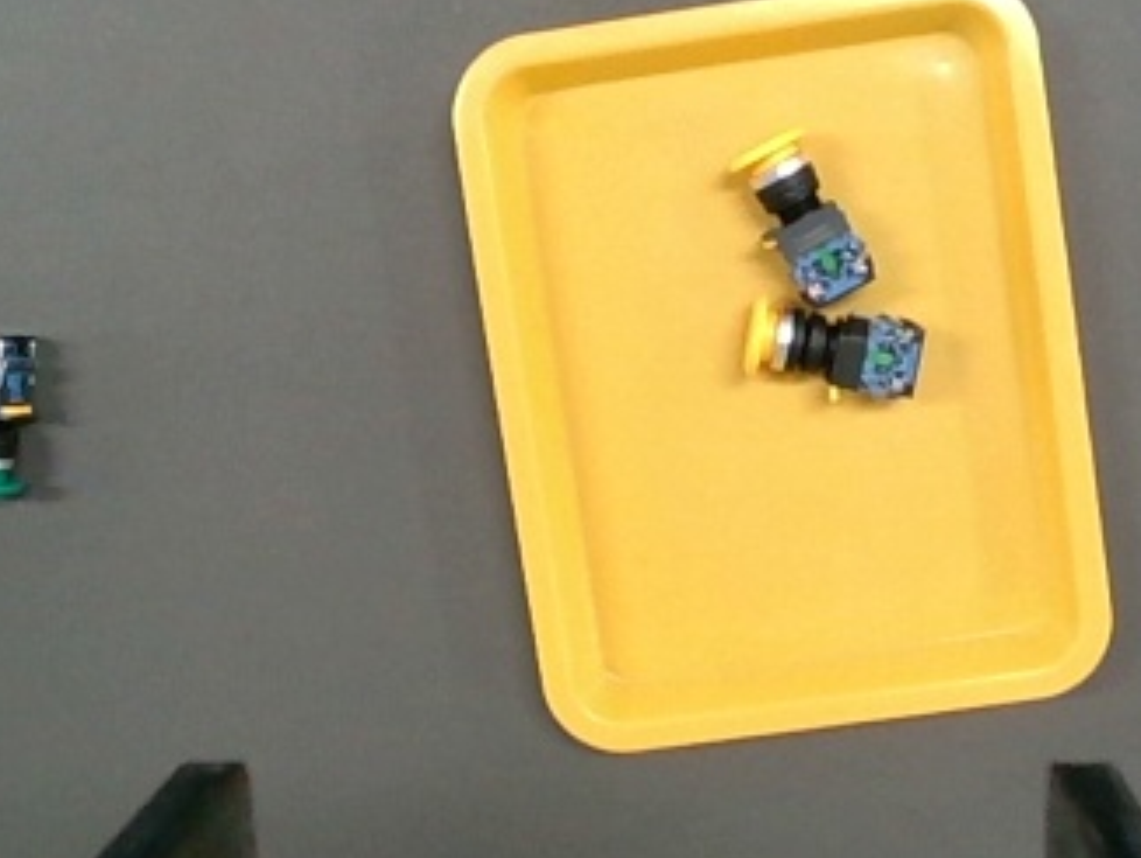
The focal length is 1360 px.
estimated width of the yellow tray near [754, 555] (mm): 266
